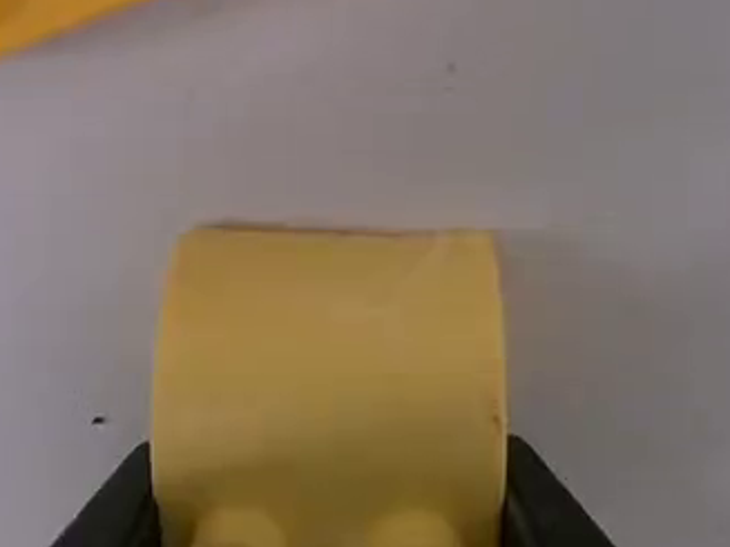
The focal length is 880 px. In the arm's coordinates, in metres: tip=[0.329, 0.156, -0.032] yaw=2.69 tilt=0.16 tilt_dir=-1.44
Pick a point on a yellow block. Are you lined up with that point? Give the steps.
Yellow block: pixel (329, 376)
Where the gripper would land: (341, 489)
Gap right in the picture ≈ 0.000 m
Gap up in the picture ≈ 0.021 m
Picture right, in the arm's axes = (cos(yaw), sin(yaw)) = (cos(2.69), sin(2.69)) = (-0.900, 0.436)
Picture up, in the arm's axes = (-sin(yaw), cos(yaw)) = (-0.436, -0.900)
Move = gap right · picture right + gap up · picture up = 0.000 · (-0.900, 0.436) + 0.021 · (-0.436, -0.900) = (-0.009, -0.019) m
Target = tip + move = (0.329, 0.156) + (-0.009, -0.019) = (0.320, 0.137) m
Length of the move = √((-0.009)² + (-0.019)²) = 0.021 m
Lined up (within 0.02 m)? 0.021 ≥ 0.02, so no
